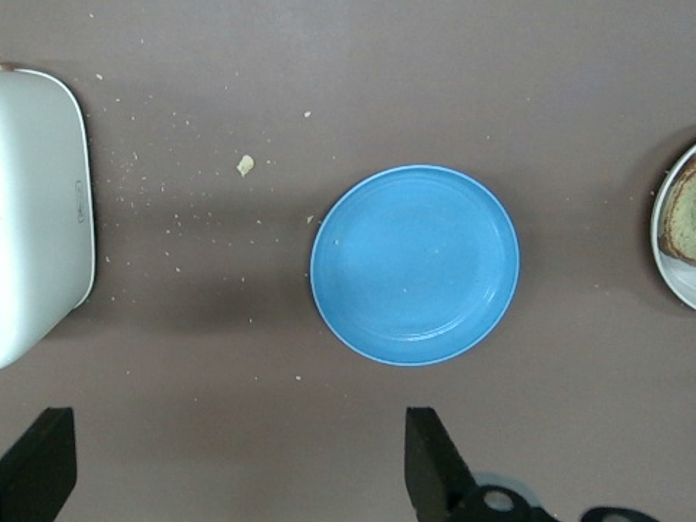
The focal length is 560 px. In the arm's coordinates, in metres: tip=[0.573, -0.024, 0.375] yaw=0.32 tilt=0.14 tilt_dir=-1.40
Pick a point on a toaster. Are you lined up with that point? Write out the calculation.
Toaster: pixel (28, 201)
Spot straight below the gripper: (274, 183)
Error right in the picture ≈ -0.173 m
Error up in the picture ≈ 0.016 m (measured parallel to the ground, though from here the point appears below the landing spot)
Picture right, in the arm's axes = (cos(yaw), sin(yaw)) = (cos(0.32), sin(0.32)) = (0.949, 0.315)
Picture up, in the arm's axes = (-sin(yaw), cos(yaw)) = (-0.315, 0.949)
Move = error right · picture right + error up · picture up = -0.173 · (0.949, 0.315) + 0.016 · (-0.315, 0.949) = (-0.169, -0.039) m
Target = tip + move = (0.573, -0.024) + (-0.169, -0.039) = (0.404, -0.063) m
Distance to move = √((-0.169)² + (-0.039)²) = 0.173 m
Lined up (within 0.02 m)? 0.173 ≥ 0.02, so no
